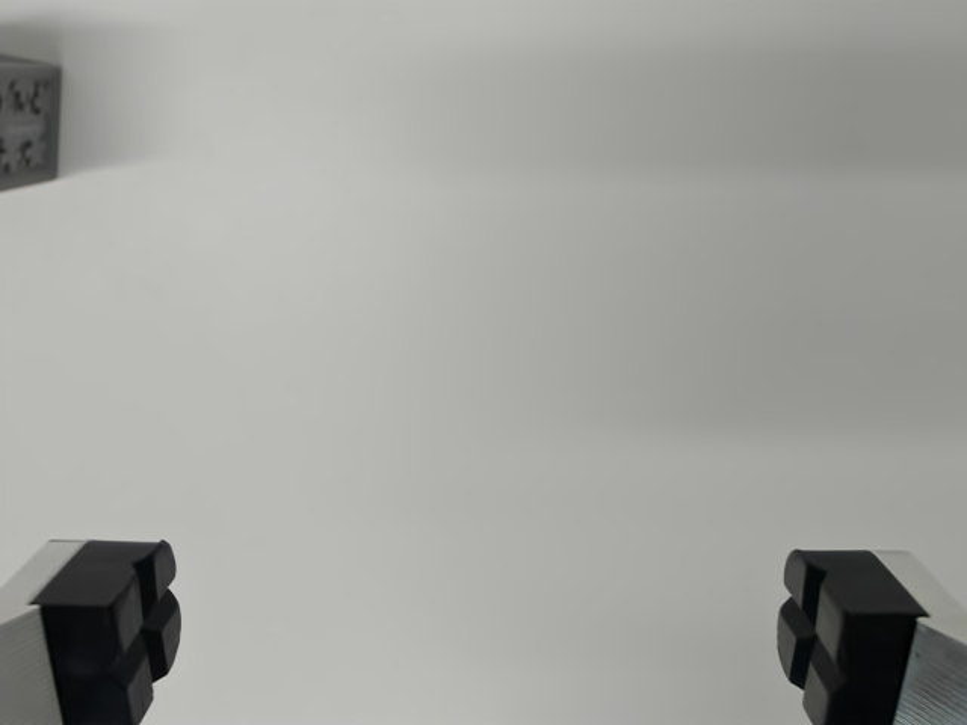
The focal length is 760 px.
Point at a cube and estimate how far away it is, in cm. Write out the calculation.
Pixel: (27, 124)
Edges: (30, 61), (30, 183)
Size in the image = 183 - 61 = 122 px
Physical size ≈ 5.3 cm
Distance = focal length × physical size / size in the image = 760 × 5.3 / 122 = 33.0 cm
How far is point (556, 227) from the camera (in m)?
0.371
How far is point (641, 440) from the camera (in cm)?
40.4
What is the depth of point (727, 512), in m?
0.416
